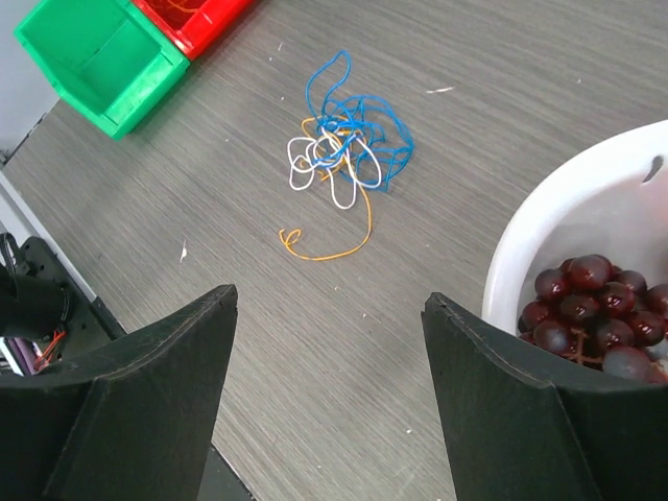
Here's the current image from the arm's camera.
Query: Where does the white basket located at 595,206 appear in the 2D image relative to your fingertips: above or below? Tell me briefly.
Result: The white basket located at 595,206 appears above the fingertips in the 2D image.
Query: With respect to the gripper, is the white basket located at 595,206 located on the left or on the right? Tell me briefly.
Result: Should be right.
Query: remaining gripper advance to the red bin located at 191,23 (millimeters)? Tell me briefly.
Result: 376 millimetres or so.
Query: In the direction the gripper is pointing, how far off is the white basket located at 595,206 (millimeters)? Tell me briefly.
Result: Around 57 millimetres forward.
